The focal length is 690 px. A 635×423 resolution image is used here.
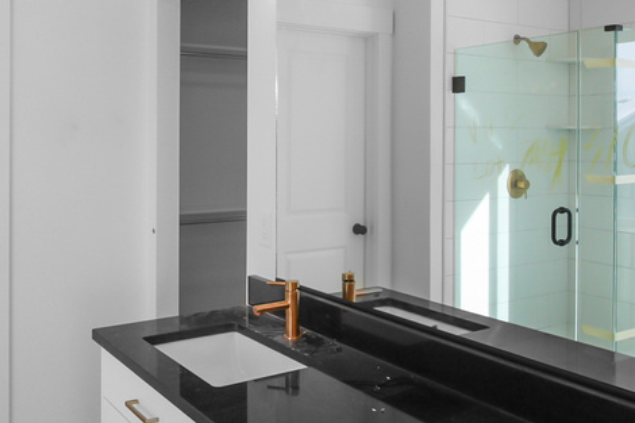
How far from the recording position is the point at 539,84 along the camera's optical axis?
1.45 meters

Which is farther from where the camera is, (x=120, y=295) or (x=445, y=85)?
(x=120, y=295)

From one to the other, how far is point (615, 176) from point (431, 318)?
1.93 feet

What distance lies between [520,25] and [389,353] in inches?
33.7

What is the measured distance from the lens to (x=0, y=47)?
8.43 feet

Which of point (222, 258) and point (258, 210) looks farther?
point (222, 258)

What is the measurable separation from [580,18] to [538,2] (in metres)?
0.10

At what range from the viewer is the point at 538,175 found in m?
1.49

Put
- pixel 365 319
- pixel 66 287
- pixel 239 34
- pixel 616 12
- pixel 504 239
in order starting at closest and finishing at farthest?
1. pixel 616 12
2. pixel 504 239
3. pixel 365 319
4. pixel 66 287
5. pixel 239 34

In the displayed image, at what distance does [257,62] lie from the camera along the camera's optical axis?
229 centimetres

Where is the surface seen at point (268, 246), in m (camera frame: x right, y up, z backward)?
(-0.17, -0.11, -2.31)

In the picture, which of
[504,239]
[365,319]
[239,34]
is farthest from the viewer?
[239,34]

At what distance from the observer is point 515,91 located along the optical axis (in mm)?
1502

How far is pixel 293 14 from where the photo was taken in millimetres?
2071

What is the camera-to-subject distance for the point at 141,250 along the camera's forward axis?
3.07m

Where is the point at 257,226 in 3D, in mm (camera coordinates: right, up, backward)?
(-212, -47, -2369)

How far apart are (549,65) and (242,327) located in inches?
44.8

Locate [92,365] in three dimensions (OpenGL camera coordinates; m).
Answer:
(-0.98, -0.66, -2.97)

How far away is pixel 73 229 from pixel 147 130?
1.75 feet

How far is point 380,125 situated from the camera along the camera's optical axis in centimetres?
185

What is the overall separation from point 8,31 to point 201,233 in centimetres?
152

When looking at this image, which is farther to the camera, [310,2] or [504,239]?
[310,2]

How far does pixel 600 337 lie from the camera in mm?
1423
